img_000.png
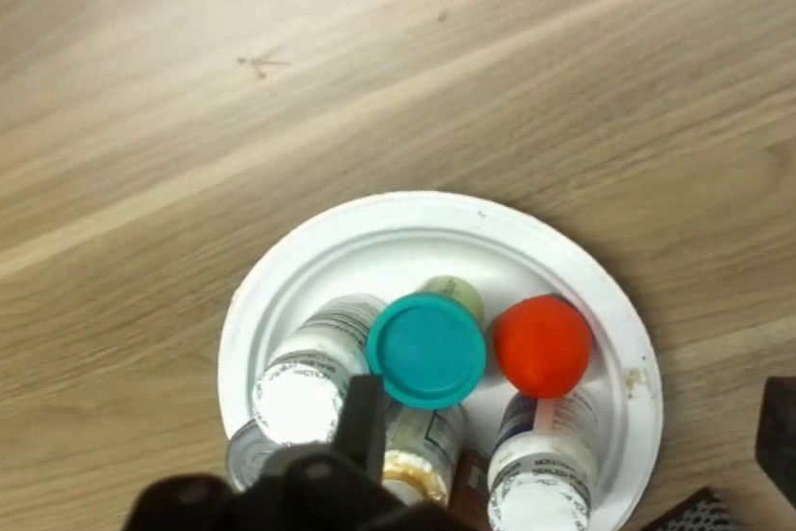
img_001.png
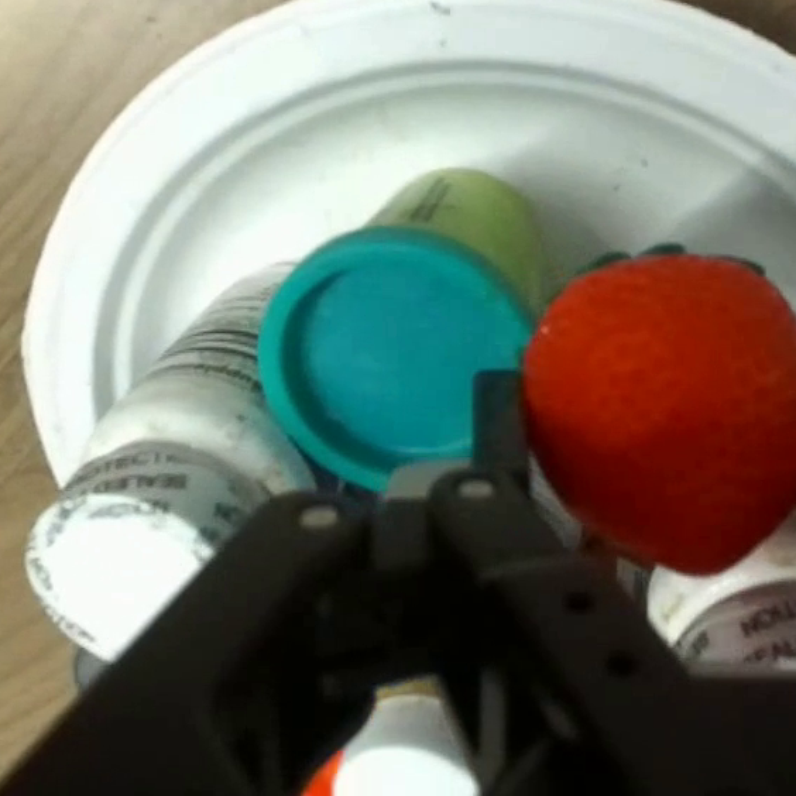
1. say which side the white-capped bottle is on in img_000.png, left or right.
right
